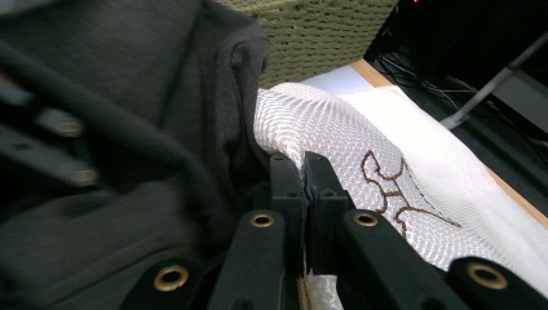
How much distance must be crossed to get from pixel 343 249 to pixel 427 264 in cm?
2.0

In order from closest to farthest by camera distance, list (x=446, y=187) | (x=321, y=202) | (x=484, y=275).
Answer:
(x=484, y=275)
(x=321, y=202)
(x=446, y=187)

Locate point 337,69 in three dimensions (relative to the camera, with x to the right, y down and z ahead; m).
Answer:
(0.101, -0.134, 0.439)

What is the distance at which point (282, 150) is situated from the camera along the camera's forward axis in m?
0.123

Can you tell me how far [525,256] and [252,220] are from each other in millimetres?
331

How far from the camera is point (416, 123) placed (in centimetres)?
34.7

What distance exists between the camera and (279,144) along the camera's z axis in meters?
0.127

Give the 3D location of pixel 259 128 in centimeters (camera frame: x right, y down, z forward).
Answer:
(-0.7, -1.3, 14.2)

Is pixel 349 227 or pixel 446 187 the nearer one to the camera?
pixel 349 227

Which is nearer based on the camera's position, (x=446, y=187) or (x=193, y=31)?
(x=193, y=31)

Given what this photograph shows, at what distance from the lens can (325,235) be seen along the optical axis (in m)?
0.078

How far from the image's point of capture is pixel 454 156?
0.319 metres

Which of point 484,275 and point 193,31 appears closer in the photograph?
point 484,275

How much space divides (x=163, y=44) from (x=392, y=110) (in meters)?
0.301

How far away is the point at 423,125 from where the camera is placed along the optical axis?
344 millimetres

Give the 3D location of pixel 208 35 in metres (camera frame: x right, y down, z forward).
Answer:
(-0.036, -0.066, 0.155)

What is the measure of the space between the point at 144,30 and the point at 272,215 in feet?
0.377

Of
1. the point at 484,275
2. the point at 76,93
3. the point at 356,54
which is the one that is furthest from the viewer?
the point at 356,54

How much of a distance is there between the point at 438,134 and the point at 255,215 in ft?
1.101

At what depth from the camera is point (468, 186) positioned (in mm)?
303

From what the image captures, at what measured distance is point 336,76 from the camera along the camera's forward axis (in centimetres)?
42.9

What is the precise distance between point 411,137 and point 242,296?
334mm

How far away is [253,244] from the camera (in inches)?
2.43
